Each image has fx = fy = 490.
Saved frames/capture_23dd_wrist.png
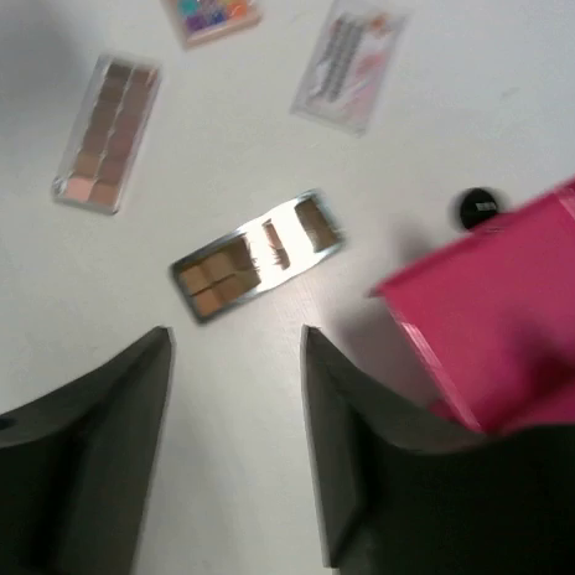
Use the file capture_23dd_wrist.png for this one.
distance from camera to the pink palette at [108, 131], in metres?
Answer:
0.391 meters
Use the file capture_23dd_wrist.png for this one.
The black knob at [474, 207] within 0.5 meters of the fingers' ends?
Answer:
yes
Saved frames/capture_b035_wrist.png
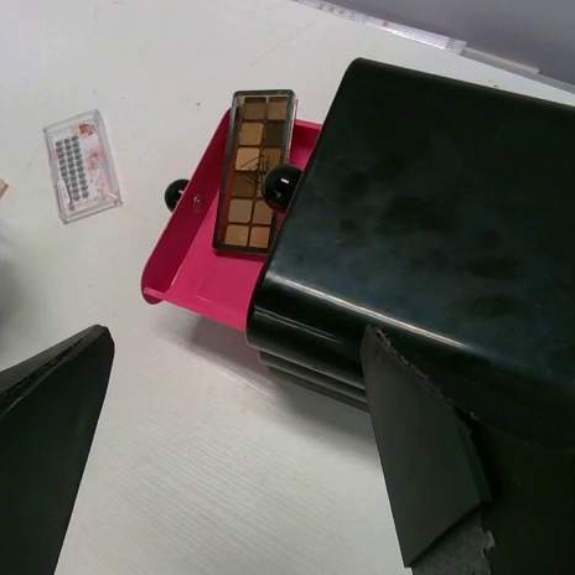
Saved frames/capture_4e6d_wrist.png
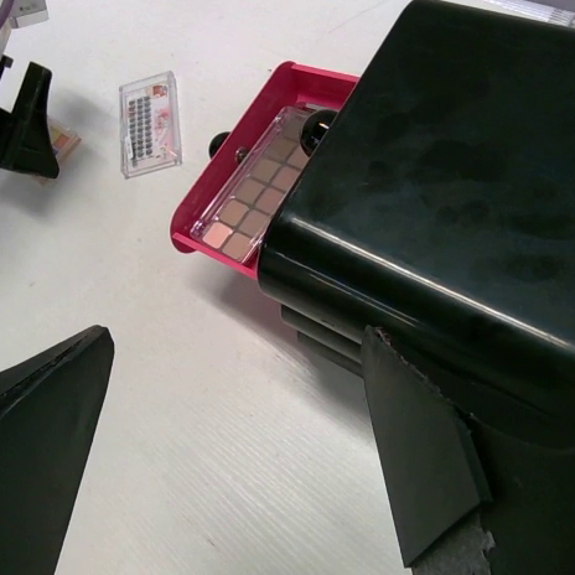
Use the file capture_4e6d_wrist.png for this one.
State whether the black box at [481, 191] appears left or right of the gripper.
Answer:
right
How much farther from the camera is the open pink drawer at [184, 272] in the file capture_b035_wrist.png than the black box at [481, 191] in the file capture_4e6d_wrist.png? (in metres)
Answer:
0.164 meters
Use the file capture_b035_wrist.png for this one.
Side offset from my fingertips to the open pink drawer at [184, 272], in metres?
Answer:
left 0.050 meters
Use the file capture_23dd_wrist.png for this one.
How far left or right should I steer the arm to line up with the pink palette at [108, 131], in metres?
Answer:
left 0.116 meters
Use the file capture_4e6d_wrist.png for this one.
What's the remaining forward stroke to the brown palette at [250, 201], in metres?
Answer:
0.196 meters
